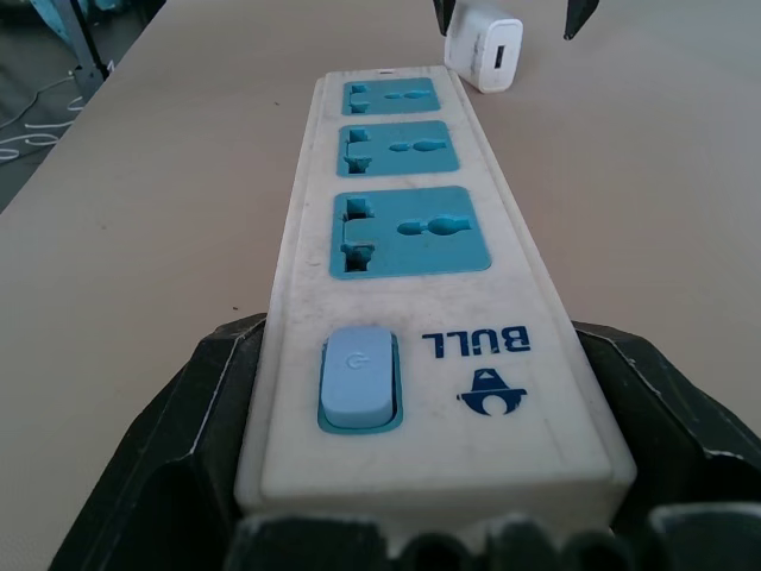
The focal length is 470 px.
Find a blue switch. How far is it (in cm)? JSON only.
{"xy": [358, 365], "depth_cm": 7.2}
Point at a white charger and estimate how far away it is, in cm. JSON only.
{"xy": [484, 36], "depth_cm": 24.3}
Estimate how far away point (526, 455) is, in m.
0.064
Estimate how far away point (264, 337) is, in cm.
8.3
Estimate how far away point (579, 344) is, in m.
0.077
